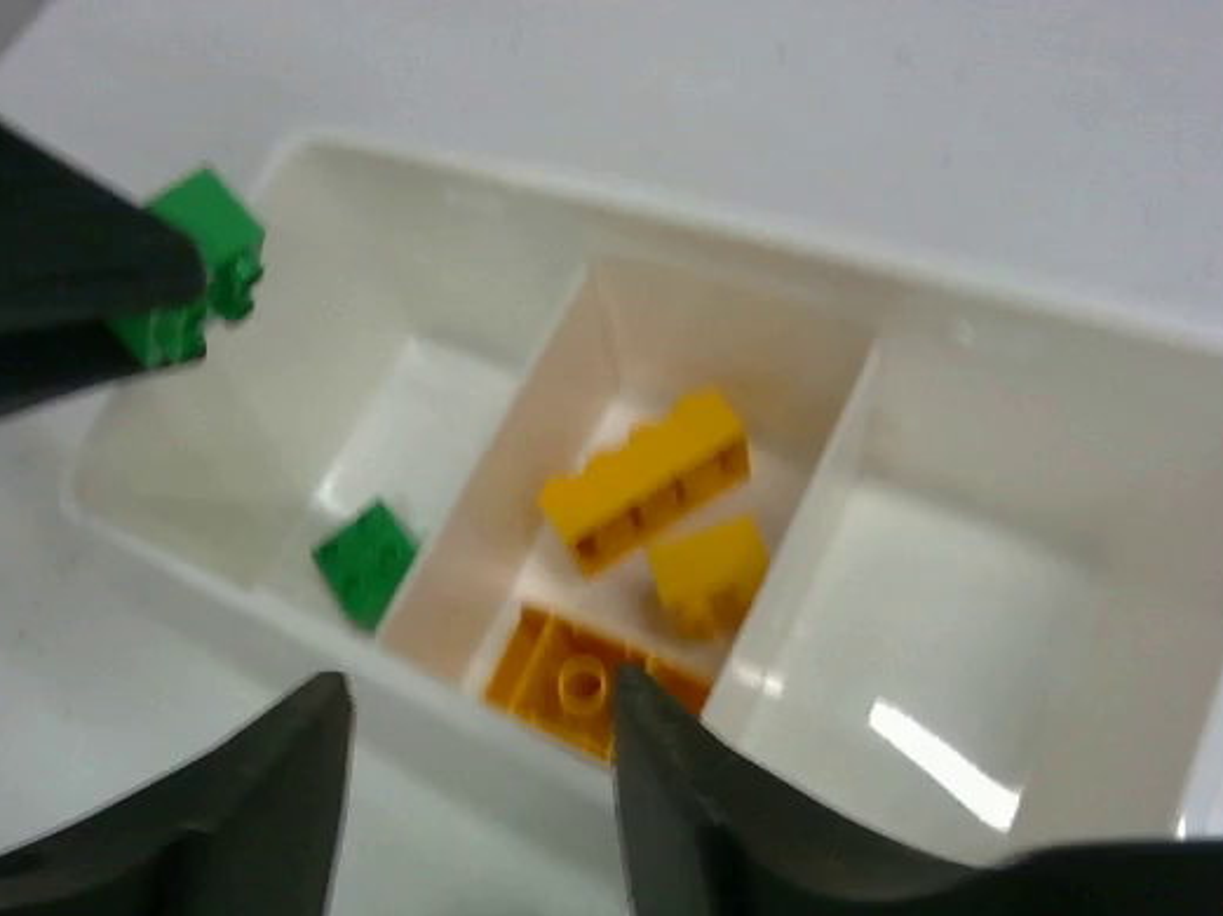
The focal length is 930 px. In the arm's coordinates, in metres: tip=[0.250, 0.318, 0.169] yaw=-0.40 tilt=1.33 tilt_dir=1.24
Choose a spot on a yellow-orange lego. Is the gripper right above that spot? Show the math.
Yellow-orange lego: at (557, 668)
Where the gripper would land: (559, 763)
Offset right in the image ~ -0.012 m
Offset up in the image ~ 0.039 m
Image right, in the arm's axes = (cos(yaw), sin(yaw)) = (cos(-0.40), sin(-0.40)) = (0.921, -0.389)
Image up, in the arm's axes = (-sin(yaw), cos(yaw)) = (0.389, 0.921)
Move = offset right * image right + offset up * image up = -0.012 * (0.921, -0.389) + 0.039 * (0.389, 0.921) = (0.004, 0.041) m
Goal = tip + move = (0.250, 0.318) + (0.004, 0.041) = (0.254, 0.359) m
Length of the move = sqrt(0.004**2 + 0.041**2) = 0.041 m
Lined up (within 0.02 m)? 0.041 >= 0.02, so no
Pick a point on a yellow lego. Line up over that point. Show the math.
Yellow lego: at (634, 487)
Where the gripper would land: (559, 763)
Offset right in the image ~ 0.012 m
Offset up in the image ~ 0.092 m
Image right, in the arm's axes = (cos(yaw), sin(yaw)) = (cos(-0.40), sin(-0.40)) = (0.921, -0.389)
Image up, in the arm's axes = (-sin(yaw), cos(yaw)) = (0.389, 0.921)
Move = offset right * image right + offset up * image up = 0.012 * (0.921, -0.389) + 0.092 * (0.389, 0.921) = (0.047, 0.080) m
Goal = tip + move = (0.250, 0.318) + (0.047, 0.080) = (0.297, 0.398) m
Length of the move = sqrt(0.047**2 + 0.080**2) = 0.093 m
Lined up before moving (within 0.02 m)? 0.093 >= 0.02, so no
